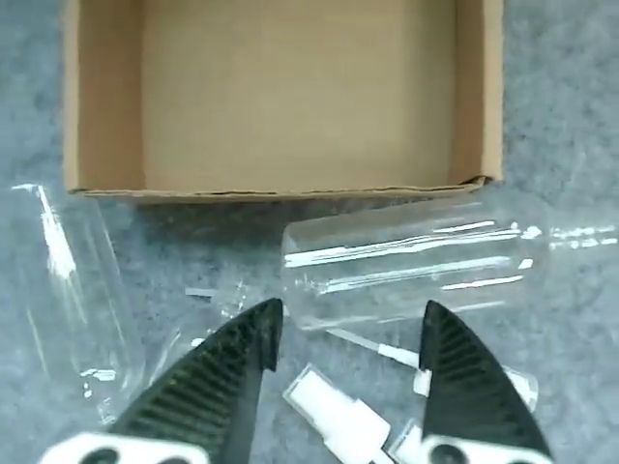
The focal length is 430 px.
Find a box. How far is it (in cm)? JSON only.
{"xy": [290, 86], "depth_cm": 19.4}
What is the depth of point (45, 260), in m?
0.22
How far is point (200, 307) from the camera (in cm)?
20.0
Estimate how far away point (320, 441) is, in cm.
18.8
